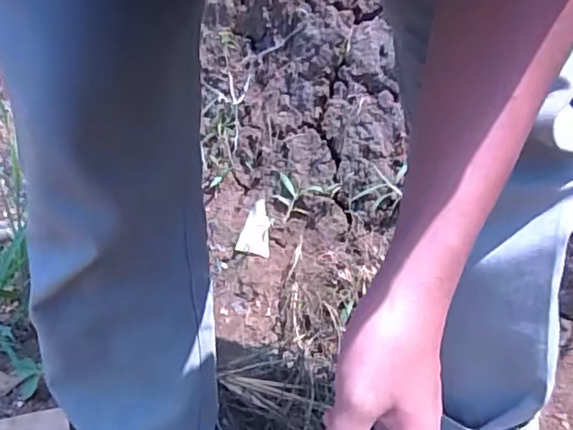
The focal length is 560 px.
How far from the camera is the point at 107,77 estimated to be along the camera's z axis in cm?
37.7

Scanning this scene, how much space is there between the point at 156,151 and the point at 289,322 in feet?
1.567

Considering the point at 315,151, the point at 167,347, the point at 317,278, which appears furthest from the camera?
the point at 315,151

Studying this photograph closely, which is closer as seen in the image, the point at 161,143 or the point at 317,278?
the point at 161,143

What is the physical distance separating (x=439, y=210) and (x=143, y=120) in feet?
0.718

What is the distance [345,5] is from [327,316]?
61.7 centimetres

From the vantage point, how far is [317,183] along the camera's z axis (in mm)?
996

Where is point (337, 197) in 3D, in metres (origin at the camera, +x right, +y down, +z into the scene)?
(0.086, -0.029, 0.967)

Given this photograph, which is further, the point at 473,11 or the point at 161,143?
the point at 161,143

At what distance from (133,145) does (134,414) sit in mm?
252

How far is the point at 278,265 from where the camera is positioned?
0.942 metres

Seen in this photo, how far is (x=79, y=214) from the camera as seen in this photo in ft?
1.288

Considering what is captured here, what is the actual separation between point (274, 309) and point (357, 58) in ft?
1.572

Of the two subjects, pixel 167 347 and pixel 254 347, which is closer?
pixel 167 347

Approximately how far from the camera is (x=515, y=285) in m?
0.481

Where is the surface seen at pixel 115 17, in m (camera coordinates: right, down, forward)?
(-0.114, -0.132, 0.373)

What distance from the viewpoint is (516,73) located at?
11.90 inches

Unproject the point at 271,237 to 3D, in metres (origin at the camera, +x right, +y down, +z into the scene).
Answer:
(-0.027, 0.041, 0.988)

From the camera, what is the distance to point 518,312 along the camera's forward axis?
491 millimetres

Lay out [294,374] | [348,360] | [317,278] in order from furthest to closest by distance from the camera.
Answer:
[317,278] → [294,374] → [348,360]

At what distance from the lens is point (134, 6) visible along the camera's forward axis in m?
0.382

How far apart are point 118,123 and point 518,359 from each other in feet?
1.311

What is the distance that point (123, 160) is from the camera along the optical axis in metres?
0.396
